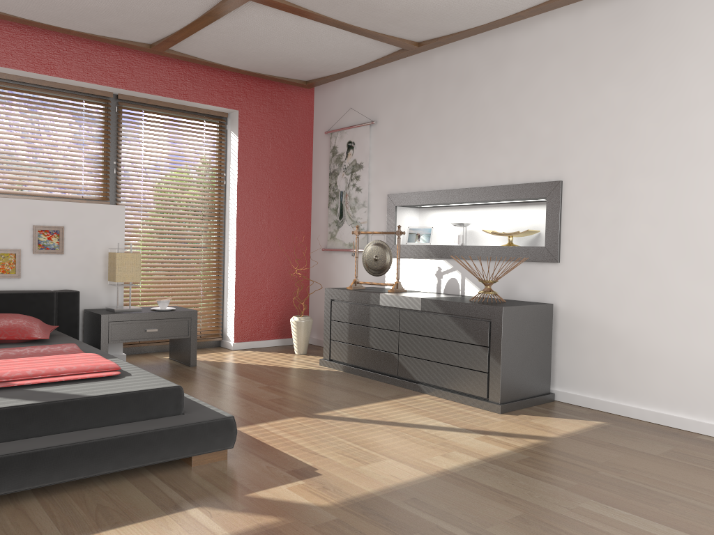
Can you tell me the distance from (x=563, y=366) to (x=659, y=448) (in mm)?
941

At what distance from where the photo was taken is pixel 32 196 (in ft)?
15.0

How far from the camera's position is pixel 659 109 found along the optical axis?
3380 mm

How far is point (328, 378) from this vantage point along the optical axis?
4.34m

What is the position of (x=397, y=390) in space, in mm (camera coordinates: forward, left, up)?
(4022, -261, -800)

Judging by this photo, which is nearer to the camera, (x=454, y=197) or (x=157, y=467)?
(x=157, y=467)

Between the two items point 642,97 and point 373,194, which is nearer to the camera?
point 642,97

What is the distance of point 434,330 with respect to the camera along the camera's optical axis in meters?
3.91

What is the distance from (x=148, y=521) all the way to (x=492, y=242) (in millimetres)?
3218

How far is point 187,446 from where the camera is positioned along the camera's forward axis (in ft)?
8.14

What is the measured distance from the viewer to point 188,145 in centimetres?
537

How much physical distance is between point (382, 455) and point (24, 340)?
2.26m

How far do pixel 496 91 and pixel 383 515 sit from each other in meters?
3.08

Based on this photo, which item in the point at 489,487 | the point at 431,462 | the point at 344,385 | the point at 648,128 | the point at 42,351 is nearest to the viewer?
the point at 489,487

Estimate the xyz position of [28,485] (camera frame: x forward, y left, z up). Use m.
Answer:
(2.12, 1.13, -0.75)

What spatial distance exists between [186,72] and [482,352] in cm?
334

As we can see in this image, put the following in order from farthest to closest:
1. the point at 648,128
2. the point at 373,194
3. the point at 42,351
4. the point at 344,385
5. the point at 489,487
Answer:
the point at 373,194 > the point at 344,385 > the point at 648,128 > the point at 42,351 > the point at 489,487

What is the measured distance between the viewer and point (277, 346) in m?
5.70

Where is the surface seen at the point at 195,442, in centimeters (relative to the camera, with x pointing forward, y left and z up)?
(250, 65, -71)

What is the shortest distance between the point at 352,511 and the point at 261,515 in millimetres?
309

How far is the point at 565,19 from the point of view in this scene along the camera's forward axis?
12.6 feet

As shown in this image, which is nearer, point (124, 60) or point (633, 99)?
point (633, 99)

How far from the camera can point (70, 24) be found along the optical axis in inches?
160
